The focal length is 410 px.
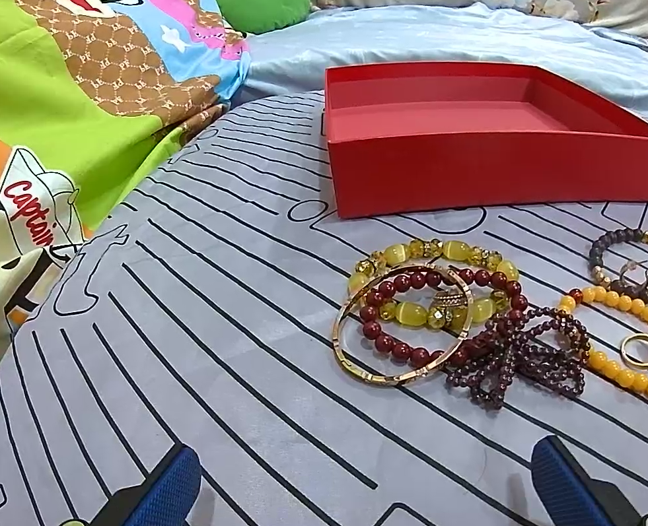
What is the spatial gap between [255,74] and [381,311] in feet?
1.770

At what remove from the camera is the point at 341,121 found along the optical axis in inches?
15.30

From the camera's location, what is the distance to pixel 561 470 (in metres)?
0.081

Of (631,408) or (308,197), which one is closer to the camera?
(631,408)

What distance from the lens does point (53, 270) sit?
315mm

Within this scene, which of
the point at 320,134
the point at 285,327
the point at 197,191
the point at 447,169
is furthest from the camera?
the point at 320,134

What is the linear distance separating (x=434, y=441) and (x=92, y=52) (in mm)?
541

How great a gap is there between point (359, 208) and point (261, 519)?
174mm

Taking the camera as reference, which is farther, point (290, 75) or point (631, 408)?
point (290, 75)

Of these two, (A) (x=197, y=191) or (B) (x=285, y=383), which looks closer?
(B) (x=285, y=383)

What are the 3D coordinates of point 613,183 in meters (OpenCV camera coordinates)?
(0.186, -0.061, 0.215)

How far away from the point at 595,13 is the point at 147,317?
60.20 inches

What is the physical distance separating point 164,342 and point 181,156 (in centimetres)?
26.2

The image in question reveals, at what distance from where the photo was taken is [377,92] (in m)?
0.419

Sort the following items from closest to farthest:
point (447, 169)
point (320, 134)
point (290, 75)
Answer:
point (447, 169) → point (320, 134) → point (290, 75)

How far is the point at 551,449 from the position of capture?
9.1cm

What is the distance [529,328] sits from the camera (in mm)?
160

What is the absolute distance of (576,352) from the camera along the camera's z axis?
0.141 metres

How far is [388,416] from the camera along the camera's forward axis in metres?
0.138

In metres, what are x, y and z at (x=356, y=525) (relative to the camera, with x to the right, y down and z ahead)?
(0.009, 0.082, 0.108)

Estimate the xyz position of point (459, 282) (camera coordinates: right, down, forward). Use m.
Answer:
(0.058, 0.008, 0.169)

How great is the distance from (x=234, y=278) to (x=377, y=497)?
0.138m

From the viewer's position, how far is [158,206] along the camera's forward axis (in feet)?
0.988
